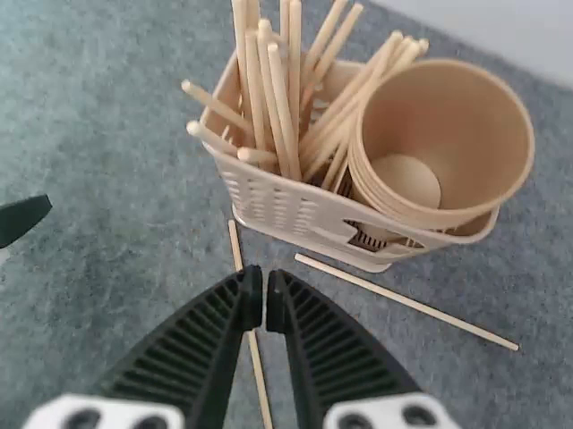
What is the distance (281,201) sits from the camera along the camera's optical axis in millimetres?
225

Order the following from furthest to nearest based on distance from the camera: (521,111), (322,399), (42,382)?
1. (42,382)
2. (521,111)
3. (322,399)

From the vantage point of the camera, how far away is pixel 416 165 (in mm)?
244

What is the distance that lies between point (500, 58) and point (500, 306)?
0.242m

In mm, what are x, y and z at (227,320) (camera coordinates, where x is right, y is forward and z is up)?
(-18, 106, -28)

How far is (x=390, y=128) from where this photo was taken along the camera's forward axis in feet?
0.723

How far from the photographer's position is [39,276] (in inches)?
12.75

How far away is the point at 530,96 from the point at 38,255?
46.4 cm

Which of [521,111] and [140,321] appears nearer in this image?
[521,111]

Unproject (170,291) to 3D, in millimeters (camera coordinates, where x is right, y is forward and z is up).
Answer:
(-100, 325, -62)

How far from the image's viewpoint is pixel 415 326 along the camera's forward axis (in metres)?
0.326

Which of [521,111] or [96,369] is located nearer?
[521,111]

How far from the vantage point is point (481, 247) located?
348 mm

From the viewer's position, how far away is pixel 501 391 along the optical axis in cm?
31.6

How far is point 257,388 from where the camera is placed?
0.309 metres

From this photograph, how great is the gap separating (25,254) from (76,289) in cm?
5.2

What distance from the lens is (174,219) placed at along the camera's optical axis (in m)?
0.341

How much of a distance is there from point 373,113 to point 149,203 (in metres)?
0.222

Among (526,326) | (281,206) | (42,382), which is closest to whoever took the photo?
(281,206)

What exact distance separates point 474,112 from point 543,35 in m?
0.236

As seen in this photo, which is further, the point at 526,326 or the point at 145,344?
the point at 526,326

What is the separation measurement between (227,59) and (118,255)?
0.678 feet

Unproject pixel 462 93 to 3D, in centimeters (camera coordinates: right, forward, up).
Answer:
(7.8, 19.1, 5.7)
